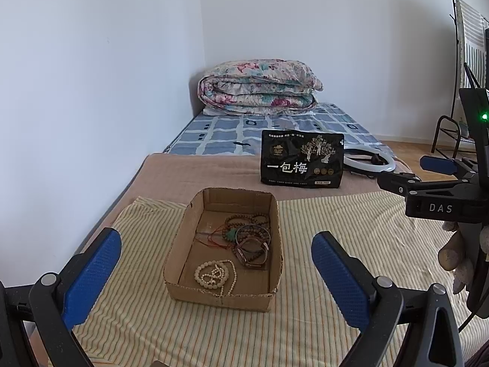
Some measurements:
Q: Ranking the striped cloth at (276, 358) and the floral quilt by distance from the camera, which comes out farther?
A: The floral quilt.
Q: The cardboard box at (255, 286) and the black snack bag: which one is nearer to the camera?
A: The cardboard box.
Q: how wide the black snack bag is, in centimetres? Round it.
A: Approximately 15cm.
